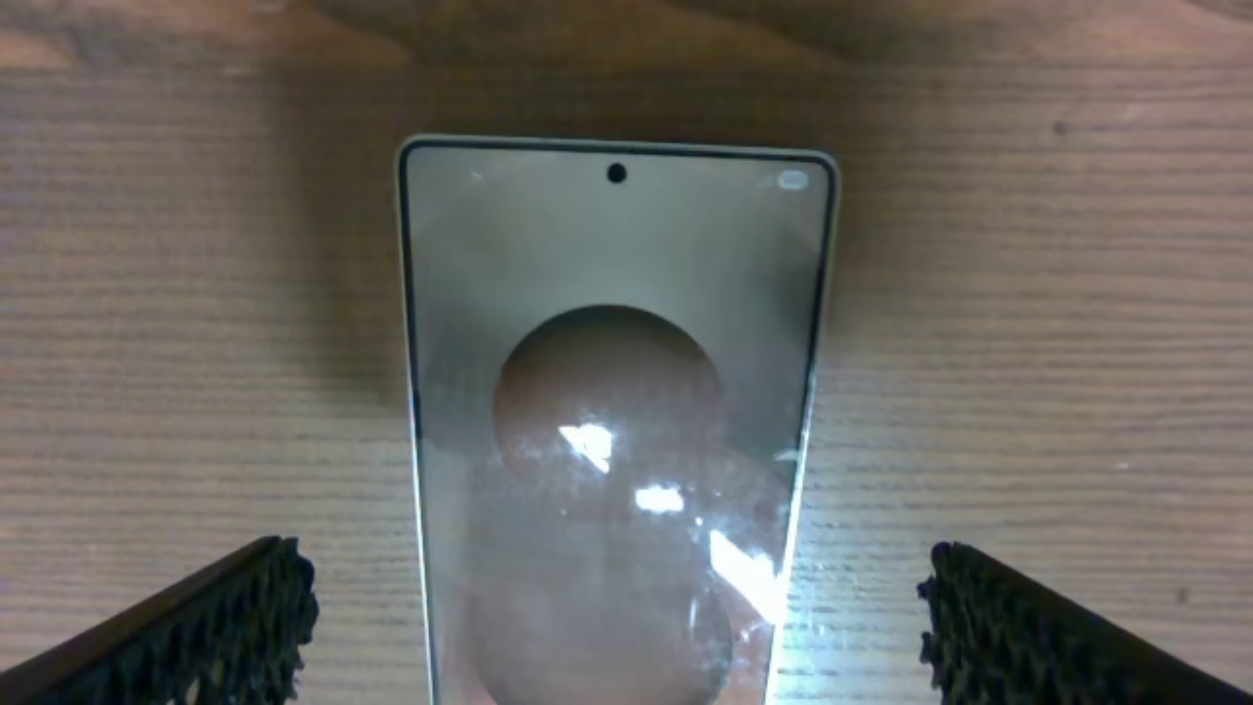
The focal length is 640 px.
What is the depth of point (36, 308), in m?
0.123
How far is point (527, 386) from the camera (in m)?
0.129
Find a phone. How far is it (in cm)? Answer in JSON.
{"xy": [619, 261], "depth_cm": 11.8}
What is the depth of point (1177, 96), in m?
0.118
